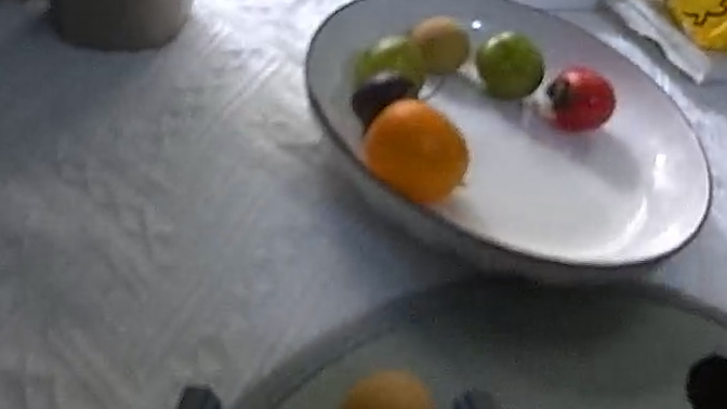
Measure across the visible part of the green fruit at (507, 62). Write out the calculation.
Actual span ~ 3.0 cm
Opposite edges: (494, 35), (525, 96)
Apparent span = sqrt((525 - 494)**2 + (96 - 35)**2) = 68 px
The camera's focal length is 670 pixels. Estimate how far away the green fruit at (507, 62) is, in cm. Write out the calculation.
Depth = focal length * actual span / apparent span = 670 * 3.0 / 68 = 29.6 cm
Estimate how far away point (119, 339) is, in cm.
18.7
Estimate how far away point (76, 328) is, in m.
0.186
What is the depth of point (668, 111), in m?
0.278
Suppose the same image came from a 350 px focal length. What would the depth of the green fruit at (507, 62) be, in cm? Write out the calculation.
Depth = focal length * actual span / apparent span = 350 * 3.0 / 68 = 15.4 cm
